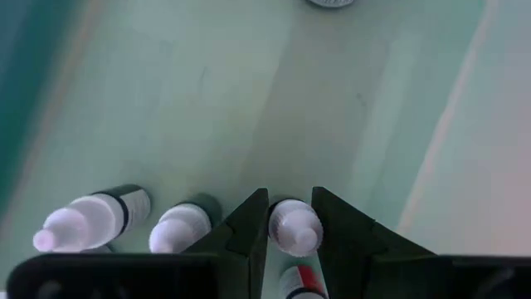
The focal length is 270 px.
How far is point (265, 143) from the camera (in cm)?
12.8
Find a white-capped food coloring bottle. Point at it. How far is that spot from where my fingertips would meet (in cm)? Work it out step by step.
Where the fingertips would meet: pixel (292, 199), depth ≈ 11.0 cm
White-capped food coloring bottle: pixel (294, 228), depth ≈ 8.3 cm
Forward = object depth − fingertip depth = 8.3 − 11.0 = -2.7 cm
Right of the fingertips ≈ -0.2 cm
Down from the fingertips ≈ 0.5 cm
Distance = √(forward² + right² + down²) = √((-2.7)² + (-0.2)² + 0.5²) = 2.8 cm
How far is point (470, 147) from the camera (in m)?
0.129
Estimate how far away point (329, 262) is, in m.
0.083
